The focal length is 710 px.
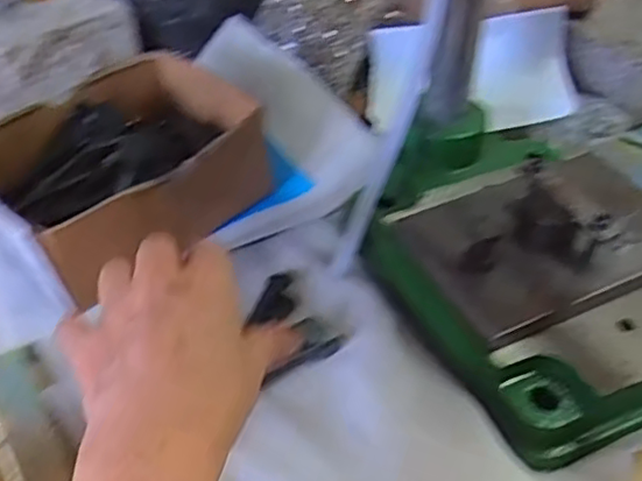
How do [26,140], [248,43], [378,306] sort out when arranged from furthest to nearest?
[248,43] → [26,140] → [378,306]

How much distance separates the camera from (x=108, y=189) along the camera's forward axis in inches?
16.77

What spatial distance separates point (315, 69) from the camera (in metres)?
0.532

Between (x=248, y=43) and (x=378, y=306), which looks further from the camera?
(x=248, y=43)

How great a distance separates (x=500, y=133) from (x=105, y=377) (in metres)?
0.353

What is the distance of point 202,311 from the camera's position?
28.1 cm

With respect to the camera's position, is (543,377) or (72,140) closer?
(543,377)

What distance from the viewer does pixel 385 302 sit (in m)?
0.413

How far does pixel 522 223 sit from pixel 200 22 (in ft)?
1.045

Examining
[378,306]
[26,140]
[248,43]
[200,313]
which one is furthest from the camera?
[248,43]

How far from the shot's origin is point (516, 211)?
0.404 meters

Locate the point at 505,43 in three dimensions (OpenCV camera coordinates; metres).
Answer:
(0.135, -0.144, 0.530)

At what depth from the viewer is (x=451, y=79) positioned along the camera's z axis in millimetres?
457

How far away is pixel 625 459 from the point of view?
339 mm

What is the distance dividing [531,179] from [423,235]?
6.8 cm

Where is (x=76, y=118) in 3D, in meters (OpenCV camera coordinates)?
(-0.162, -0.081, 0.475)

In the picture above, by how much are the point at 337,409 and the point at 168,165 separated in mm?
186

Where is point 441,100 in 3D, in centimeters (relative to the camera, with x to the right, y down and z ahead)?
(7.7, -8.9, 46.0)

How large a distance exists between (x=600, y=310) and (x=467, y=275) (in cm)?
7.1

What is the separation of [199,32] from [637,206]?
1.186ft

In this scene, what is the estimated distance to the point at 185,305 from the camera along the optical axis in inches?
11.02

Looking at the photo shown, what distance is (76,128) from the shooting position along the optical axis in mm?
475

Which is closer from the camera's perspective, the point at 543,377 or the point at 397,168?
the point at 543,377
